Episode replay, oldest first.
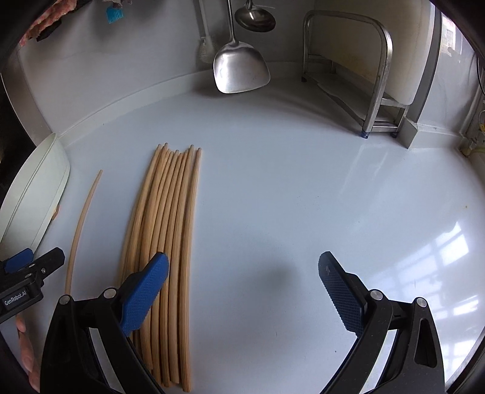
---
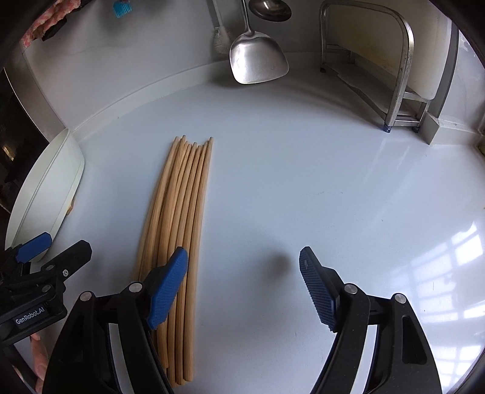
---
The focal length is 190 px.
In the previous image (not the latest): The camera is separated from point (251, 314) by 4.5 in.
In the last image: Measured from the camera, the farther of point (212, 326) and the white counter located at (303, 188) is the white counter located at (303, 188).
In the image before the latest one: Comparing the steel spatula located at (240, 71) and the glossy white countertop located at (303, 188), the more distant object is the steel spatula.
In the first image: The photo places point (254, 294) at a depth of 4.8 in.
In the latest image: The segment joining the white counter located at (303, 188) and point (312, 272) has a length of 3.3 in.
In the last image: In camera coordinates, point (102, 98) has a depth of 11.5 in.
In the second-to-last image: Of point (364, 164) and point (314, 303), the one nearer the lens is point (314, 303).
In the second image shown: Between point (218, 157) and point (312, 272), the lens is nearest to point (312, 272).
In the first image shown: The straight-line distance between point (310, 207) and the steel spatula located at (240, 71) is 9.9 in.
